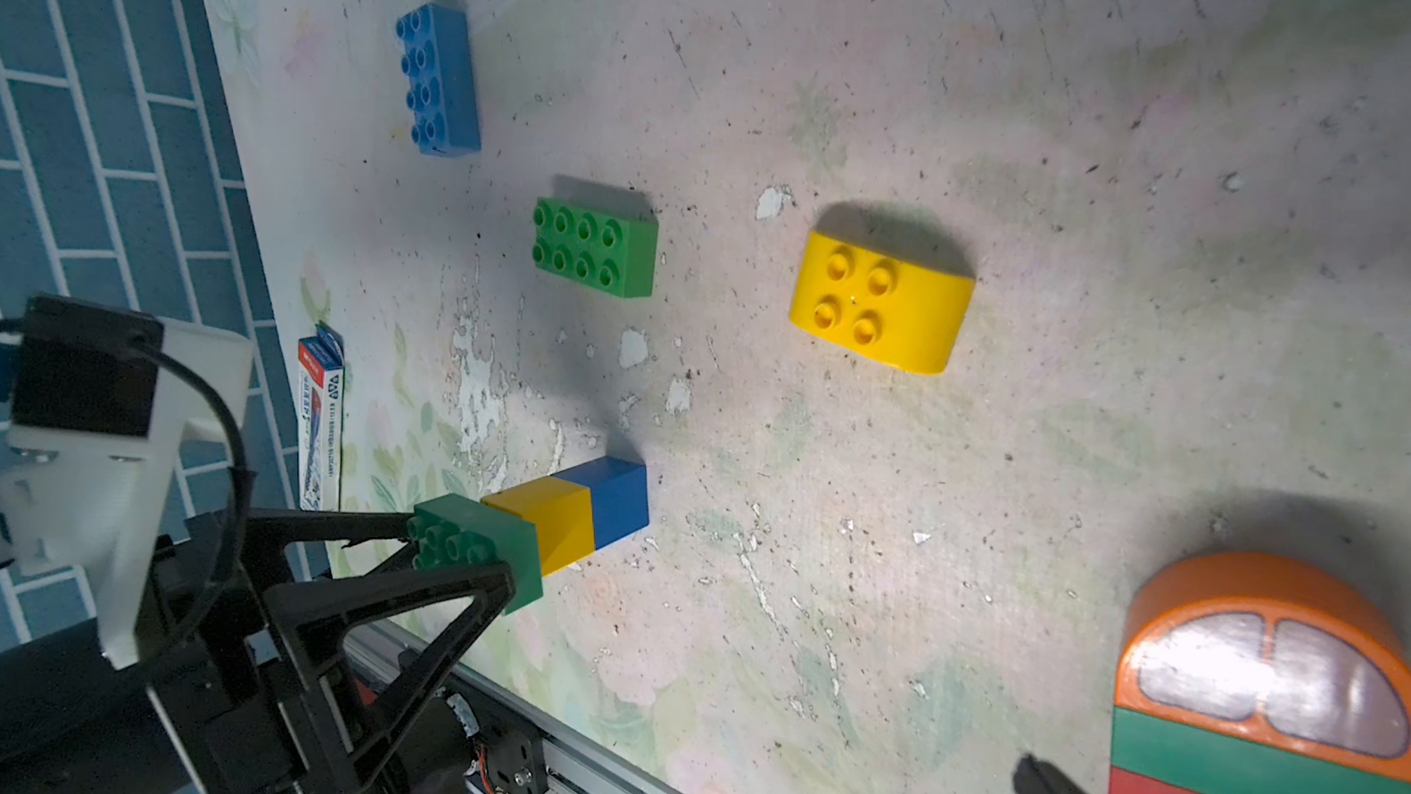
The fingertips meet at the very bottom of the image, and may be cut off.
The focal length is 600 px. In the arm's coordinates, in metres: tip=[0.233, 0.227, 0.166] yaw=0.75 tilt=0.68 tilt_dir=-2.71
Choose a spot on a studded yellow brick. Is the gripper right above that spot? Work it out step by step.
Studded yellow brick: at (881, 305)
Where the gripper would land: (993, 507)
Gap right in the picture ≈ -0.037 m
Gap up in the picture ≈ 0.064 m
Picture right, in the arm's axes = (cos(yaw), sin(yaw)) = (cos(0.75), sin(0.75)) = (0.732, 0.682)
Picture up, in the arm's axes = (-sin(yaw), cos(yaw)) = (-0.682, 0.732)
Move = gap right × picture right + gap up × picture up = -0.037 × (0.732, 0.682) + 0.064 × (-0.682, 0.732) = (-0.071, 0.022) m
New position = tip + move = (0.233, 0.227) + (-0.071, 0.022) = (0.162, 0.249) m
Length of the move = √((-0.071)² + 0.022²) = 0.074 m
Lined up (within 0.02 m)? 0.074 ≥ 0.02, so no
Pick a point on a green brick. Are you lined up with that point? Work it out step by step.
Green brick: at (596, 249)
Where the gripper would land: (993, 507)
Gap right in the picture ≈ -0.177 m
Gap up in the picture ≈ 0.083 m
Picture right, in the arm's axes = (cos(yaw), sin(yaw)) = (cos(0.75), sin(0.75)) = (0.732, 0.682)
Picture up, in the arm's axes = (-sin(yaw), cos(yaw)) = (-0.682, 0.732)
Move = gap right × picture right + gap up × picture up = -0.177 × (0.732, 0.682) + 0.083 × (-0.682, 0.732) = (-0.186, -0.060) m
New position = tip + move = (0.233, 0.227) + (-0.186, -0.060) = (0.047, 0.167) m
Length of the move = √((-0.186)² + (-0.060)²) = 0.195 m
Lined up (within 0.02 m)? 0.195 ≥ 0.02, so no
